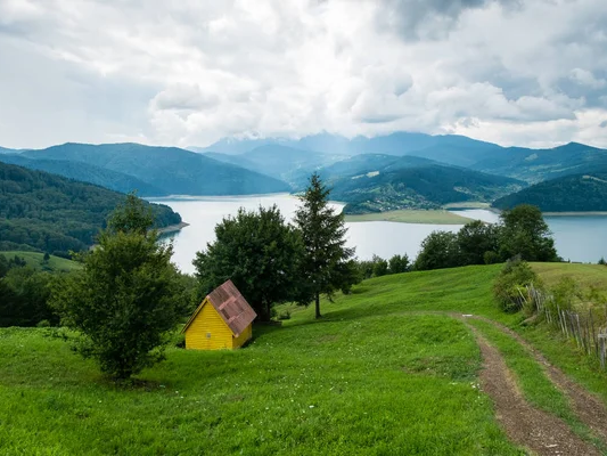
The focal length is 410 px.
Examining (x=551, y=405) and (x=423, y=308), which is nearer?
(x=551, y=405)

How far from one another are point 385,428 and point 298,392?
4.31 meters

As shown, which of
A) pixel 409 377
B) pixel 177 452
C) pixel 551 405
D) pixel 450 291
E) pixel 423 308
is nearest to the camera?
pixel 177 452

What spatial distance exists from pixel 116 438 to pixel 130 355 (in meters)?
6.60

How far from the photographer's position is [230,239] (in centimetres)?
4102

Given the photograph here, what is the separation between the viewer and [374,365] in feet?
64.8

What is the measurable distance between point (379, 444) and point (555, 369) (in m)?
11.7

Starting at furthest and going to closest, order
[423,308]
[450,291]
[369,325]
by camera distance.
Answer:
[450,291]
[423,308]
[369,325]

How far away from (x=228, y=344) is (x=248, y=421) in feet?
73.7

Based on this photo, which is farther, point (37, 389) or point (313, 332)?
point (313, 332)

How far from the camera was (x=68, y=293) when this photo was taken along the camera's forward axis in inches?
664

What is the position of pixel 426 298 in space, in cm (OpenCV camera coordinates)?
(1352, 772, 4447)

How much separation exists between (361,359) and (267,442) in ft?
39.3

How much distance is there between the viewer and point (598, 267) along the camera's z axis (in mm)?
49582

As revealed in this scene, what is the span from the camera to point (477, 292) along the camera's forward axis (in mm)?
42539

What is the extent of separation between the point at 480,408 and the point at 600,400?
483 centimetres

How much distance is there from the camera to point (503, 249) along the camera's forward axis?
79.0m

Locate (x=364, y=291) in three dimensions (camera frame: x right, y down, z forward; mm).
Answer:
(9950, 10248, 65571)

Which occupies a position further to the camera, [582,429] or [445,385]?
[445,385]

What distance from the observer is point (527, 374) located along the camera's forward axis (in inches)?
656

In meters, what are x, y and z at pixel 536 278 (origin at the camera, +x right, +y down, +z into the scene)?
(19.04, 4.15, 32.84)

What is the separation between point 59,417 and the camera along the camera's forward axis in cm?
1109

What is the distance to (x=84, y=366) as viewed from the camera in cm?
1977
